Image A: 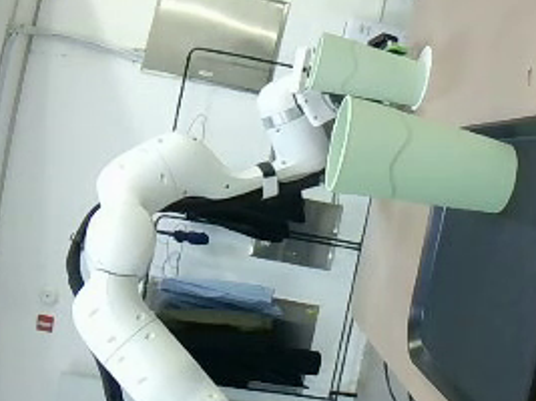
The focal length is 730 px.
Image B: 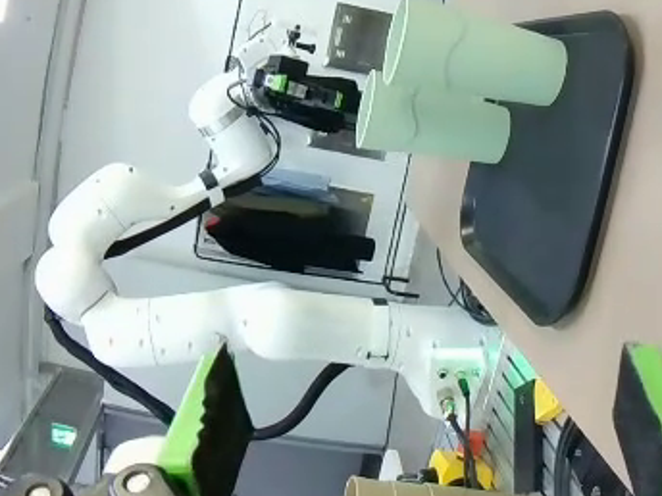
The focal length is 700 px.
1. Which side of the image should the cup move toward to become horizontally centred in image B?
Left
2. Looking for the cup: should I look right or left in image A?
Right
